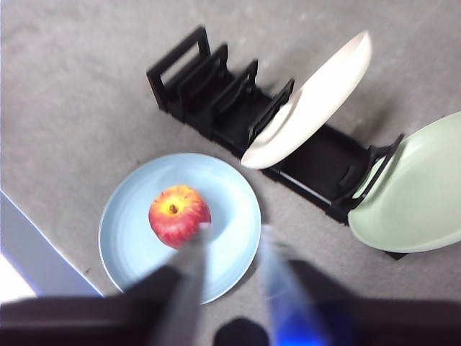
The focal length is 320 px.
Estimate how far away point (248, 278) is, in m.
0.396
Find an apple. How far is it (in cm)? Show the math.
Pixel: (178, 213)
Edge pixels: (155, 234), (200, 194)
Size in pixels = √((200 - 155)² + (234 - 194)²) = 60 px
True size ≈ 6.7 cm
Depth = focal length · true size / size in pixels = 320 · 6.7 / 60 = 35.7 cm
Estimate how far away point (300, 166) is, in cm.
45.9
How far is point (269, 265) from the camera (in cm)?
11.2
